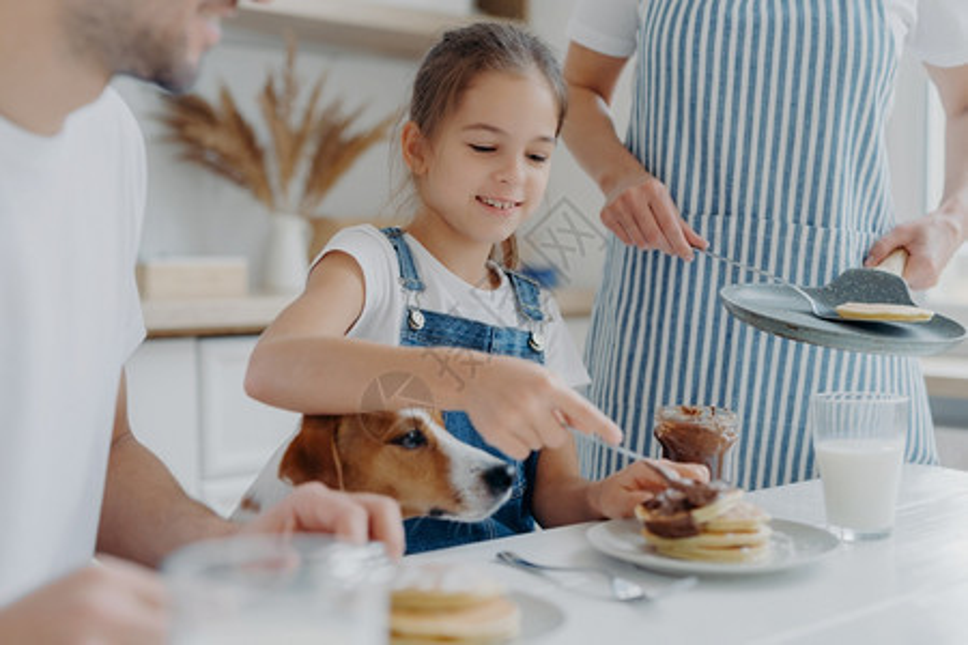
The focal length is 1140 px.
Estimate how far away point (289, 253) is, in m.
2.98
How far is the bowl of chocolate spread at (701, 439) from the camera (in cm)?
118.3
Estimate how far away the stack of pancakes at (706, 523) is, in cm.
93.4
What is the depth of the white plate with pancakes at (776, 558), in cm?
97.9
